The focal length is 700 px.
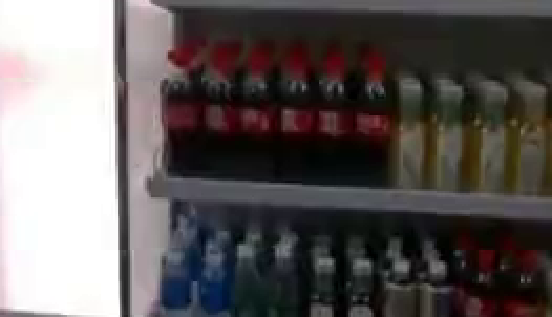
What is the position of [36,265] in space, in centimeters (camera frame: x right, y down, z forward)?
(-74.1, 33.0, 209.3)

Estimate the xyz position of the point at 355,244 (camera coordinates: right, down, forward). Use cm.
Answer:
(16.2, 17.8, 144.1)

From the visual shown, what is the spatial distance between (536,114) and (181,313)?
0.763 meters

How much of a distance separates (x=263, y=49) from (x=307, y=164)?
0.259 meters

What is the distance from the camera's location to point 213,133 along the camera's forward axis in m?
1.303

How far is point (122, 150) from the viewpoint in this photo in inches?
47.17

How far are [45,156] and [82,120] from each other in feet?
0.536

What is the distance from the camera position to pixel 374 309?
1.360 m

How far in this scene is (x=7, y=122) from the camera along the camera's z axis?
78.75 inches

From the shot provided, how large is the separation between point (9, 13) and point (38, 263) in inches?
29.60

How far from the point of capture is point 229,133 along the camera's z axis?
4.263 feet

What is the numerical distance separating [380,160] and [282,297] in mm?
325

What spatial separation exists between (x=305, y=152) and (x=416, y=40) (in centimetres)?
44.1

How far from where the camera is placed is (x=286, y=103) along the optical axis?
1.283m

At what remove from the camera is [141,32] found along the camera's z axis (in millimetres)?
1256

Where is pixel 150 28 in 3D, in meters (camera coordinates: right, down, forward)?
(-0.243, -0.248, 1.319)

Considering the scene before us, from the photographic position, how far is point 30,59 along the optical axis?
195.7 cm

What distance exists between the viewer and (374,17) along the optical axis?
1.558 meters
